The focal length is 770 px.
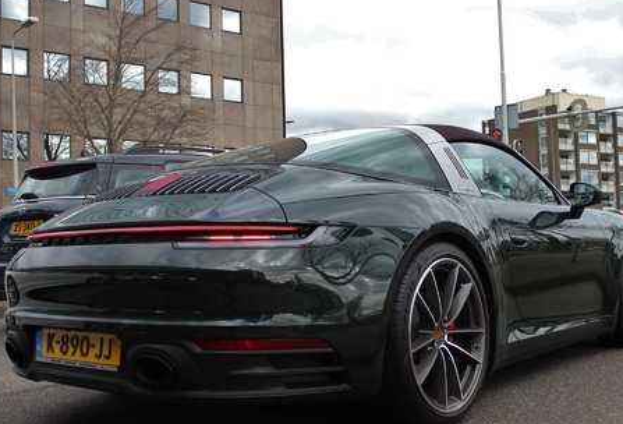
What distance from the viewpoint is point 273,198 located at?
286 centimetres

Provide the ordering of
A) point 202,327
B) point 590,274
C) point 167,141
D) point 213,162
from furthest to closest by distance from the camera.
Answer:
point 167,141, point 590,274, point 213,162, point 202,327

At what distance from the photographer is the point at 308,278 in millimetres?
2708

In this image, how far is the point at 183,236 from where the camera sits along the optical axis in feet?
8.98

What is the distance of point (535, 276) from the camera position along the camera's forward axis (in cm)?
393

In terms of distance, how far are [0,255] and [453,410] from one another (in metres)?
5.02

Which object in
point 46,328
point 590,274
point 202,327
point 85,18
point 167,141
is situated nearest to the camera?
point 202,327

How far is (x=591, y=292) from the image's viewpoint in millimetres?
4555

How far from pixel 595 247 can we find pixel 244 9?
119ft

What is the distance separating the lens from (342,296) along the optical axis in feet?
9.06

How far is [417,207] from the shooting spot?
10.5 feet

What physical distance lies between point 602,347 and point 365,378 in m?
2.97

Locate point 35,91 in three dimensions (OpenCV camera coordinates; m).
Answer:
(-11.76, -5.13, 33.18)

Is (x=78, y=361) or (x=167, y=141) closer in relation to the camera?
(x=78, y=361)

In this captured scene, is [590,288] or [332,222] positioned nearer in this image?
[332,222]

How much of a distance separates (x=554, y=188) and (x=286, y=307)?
256 cm

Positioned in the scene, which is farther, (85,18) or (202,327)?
(85,18)

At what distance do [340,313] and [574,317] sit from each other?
214 centimetres

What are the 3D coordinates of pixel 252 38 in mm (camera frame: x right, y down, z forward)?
(-2947, -8726, 39294)

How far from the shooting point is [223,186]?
302cm

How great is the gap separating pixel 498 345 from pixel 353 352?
104 cm

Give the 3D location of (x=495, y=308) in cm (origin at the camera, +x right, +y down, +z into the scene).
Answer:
(84, 44, 352)

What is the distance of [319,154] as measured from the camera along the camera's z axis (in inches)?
136
